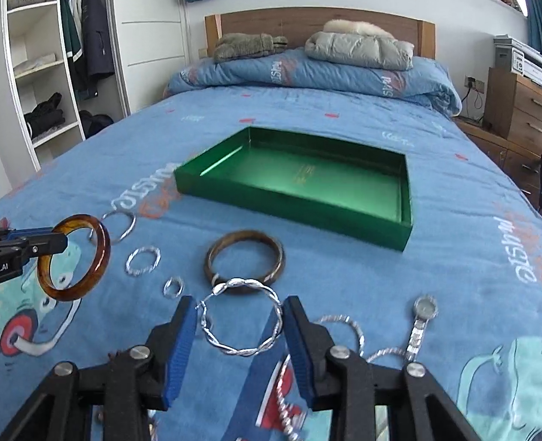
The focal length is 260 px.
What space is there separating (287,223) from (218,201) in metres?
0.095

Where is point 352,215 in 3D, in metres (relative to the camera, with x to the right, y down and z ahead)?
(0.084, -0.005, 0.263)

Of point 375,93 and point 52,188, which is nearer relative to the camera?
point 52,188

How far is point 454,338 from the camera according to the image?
17.0cm

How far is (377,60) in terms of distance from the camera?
101.3 centimetres

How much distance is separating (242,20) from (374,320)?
194.7 cm

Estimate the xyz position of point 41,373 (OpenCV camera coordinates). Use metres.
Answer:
(-0.205, 0.140, 0.139)

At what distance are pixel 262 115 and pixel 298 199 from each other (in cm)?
50.4

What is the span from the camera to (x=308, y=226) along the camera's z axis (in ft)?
0.956

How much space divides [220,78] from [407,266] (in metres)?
1.355

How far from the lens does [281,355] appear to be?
0.172 metres

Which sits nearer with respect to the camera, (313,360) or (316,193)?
(313,360)

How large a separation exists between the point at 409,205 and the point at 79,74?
1.602 metres

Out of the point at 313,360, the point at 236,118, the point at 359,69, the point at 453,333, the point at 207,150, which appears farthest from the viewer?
the point at 359,69

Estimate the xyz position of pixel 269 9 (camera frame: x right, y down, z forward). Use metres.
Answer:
(0.041, -1.420, 1.357)

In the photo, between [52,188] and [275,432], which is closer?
[275,432]

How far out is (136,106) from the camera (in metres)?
1.386

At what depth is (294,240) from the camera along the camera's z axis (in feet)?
0.893

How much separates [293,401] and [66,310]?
0.234 m

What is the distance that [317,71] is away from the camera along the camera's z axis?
44.00 inches

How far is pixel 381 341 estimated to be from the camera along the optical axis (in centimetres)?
17.8

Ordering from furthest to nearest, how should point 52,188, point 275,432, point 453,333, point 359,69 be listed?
point 359,69, point 52,188, point 453,333, point 275,432

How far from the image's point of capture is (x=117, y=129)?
2.468ft
